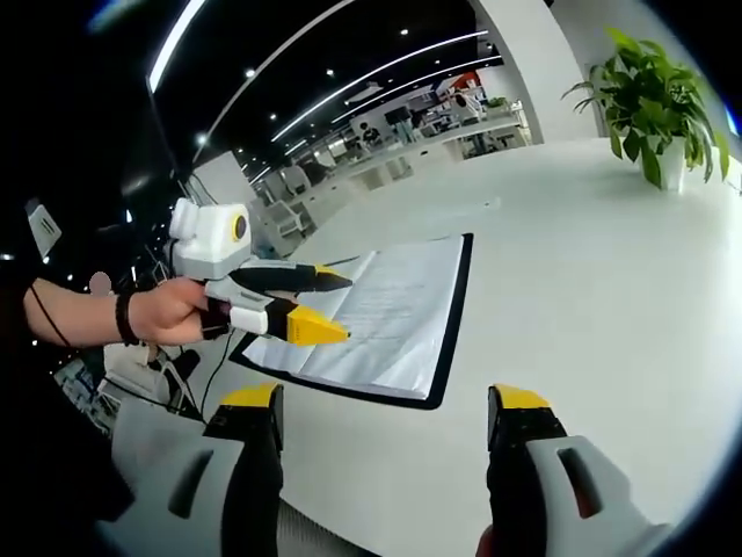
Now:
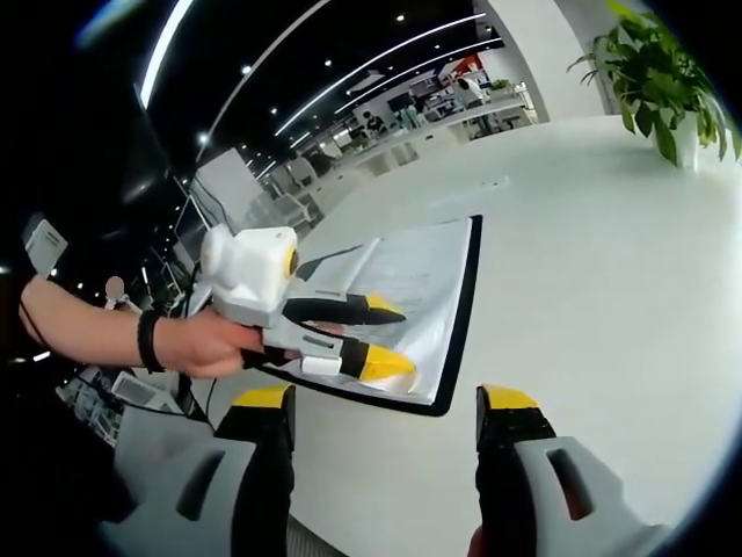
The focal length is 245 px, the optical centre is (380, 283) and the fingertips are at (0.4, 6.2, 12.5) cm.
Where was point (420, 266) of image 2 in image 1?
[415, 278]
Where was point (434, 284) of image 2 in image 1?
[429, 294]
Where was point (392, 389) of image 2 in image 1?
[388, 386]
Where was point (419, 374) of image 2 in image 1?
[413, 373]
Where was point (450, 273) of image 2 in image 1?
[443, 284]
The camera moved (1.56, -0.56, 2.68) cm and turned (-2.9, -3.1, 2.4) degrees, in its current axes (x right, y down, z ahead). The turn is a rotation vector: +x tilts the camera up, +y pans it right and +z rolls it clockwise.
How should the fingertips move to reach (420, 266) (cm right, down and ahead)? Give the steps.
Match in image 1: (415, 278)
Lens distortion: small
Without the rotation = (415, 278) rotated by (2.9, 3.1, -2.4) degrees = (428, 264)
Parallax in x = 428 − 420 = 8 px, too small to triangulate
Depth ≈ 34.0 cm
Right of the camera = (x − centre x) × depth ÷ focal length = (420 − 380) × 34.0 ÷ 245 = 5.6 cm
Down from the camera = (y − centre y) × depth ÷ focal length = (266 − 283) × 34.0 ÷ 245 = -2.4 cm
From the fingertips = (right, down, depth) − fingertips = (5.6, -2.4, 34.0) − (0.4, 6.2, 12.5) = (5.2, -8.6, 21.5) cm
If I closed now, would that point be between the fingertips? no
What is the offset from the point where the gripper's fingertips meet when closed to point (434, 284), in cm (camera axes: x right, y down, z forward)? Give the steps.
Match in image 1: (429, 294)
Lens distortion: small
Without the rotation = (429, 294) rotated by (2.9, 3.1, -2.4) degrees = (443, 279)
Parallax in x = 443 − 434 = 9 px, too small to triangulate
Depth ≈ 29.4 cm
Right of the camera = (x − centre x) × depth ÷ focal length = (434 − 380) × 29.4 ÷ 245 = 6.5 cm
Down from the camera = (y − centre y) × depth ÷ focal length = (284 − 283) × 29.4 ÷ 245 = 0.1 cm
From the fingertips = (right, down, depth) − fingertips = (6.5, 0.1, 29.4) − (0.4, 6.2, 12.5) = (6.1, -6.1, 16.9) cm
If I closed now, would that point be between the fingertips? no
